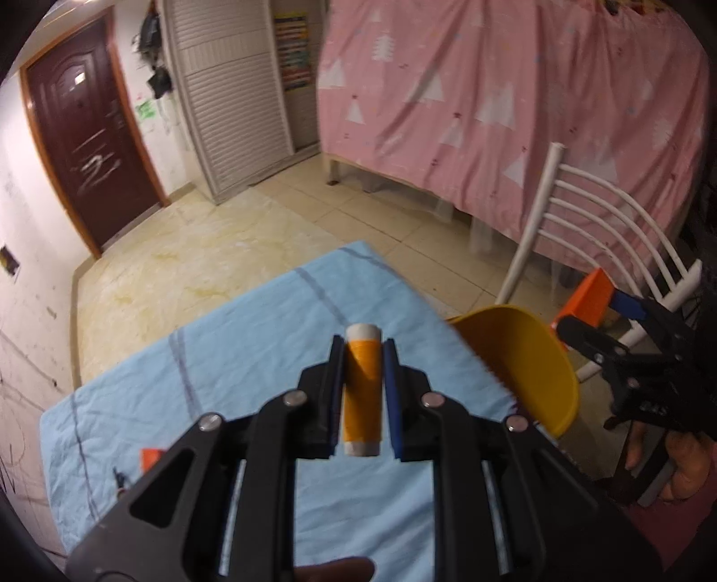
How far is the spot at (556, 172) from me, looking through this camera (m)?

The spot at (556, 172) sits 0.382 meters from the camera.

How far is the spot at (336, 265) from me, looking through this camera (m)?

The spot at (336, 265) sits 0.305 meters from the camera.

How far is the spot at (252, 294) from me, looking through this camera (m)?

The spot at (252, 294) sits 0.283 meters from the camera.

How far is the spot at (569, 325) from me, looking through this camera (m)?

The spot at (569, 325) sits 0.138 meters from the camera.

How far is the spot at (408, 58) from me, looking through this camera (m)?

The spot at (408, 58) sits 1.000 meters from the camera.

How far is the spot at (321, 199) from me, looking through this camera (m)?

The spot at (321, 199) sits 1.774 meters from the camera.

